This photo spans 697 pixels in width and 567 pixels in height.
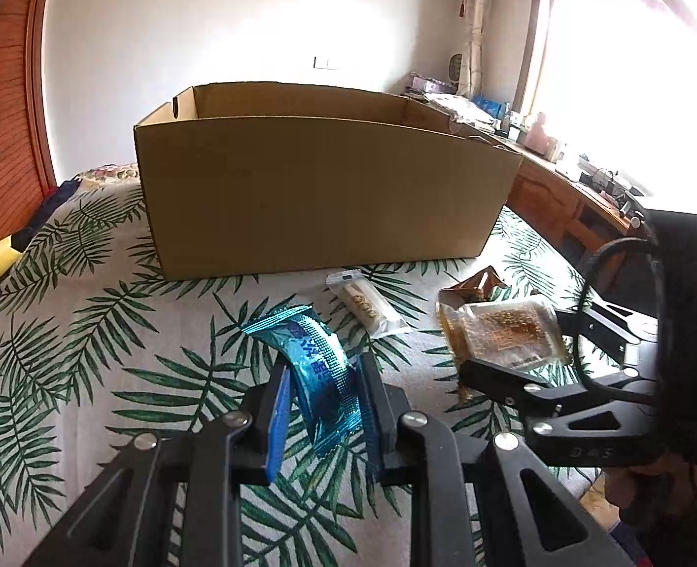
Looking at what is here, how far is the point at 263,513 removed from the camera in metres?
0.11

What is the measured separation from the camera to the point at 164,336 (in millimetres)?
166

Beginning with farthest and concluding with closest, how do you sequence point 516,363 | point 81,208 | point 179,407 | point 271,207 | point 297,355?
point 81,208 → point 271,207 → point 516,363 → point 179,407 → point 297,355

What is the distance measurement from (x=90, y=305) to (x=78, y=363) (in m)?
0.05

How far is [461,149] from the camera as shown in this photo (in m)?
0.20

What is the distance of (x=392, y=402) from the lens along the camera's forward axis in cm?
8.9

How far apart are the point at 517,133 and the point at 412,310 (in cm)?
174.4

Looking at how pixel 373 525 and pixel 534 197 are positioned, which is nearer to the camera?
pixel 373 525

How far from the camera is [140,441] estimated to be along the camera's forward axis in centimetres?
5.8

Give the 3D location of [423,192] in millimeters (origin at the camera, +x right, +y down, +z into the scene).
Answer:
(57, -69, 218)

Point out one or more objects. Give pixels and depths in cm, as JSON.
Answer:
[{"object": "white snack bar", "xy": [368, 304], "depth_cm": 20.2}, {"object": "shiny blue snack packet", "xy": [319, 370], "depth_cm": 10.5}, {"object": "open cardboard box", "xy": [321, 188], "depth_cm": 18.9}, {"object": "cluttered wooden desk", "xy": [577, 188], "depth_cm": 95.1}]

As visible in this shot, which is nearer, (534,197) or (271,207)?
(271,207)

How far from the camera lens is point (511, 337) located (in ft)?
0.55

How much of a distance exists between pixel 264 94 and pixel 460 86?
190.8 cm

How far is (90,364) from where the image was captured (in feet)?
0.44

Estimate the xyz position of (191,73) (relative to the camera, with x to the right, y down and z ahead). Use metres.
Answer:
(-0.915, -1.267, 1.315)

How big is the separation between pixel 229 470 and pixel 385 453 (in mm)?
39

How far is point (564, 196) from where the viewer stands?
1.00 meters
